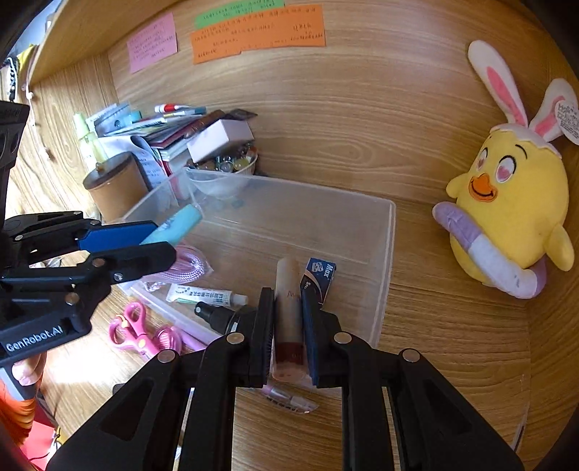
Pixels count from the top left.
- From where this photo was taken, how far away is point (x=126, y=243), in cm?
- 12.2cm
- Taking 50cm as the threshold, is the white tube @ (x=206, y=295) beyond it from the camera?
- No
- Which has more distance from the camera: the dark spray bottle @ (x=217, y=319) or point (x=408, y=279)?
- Point (x=408, y=279)
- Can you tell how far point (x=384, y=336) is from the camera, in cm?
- 17.1cm
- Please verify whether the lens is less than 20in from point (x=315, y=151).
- Yes
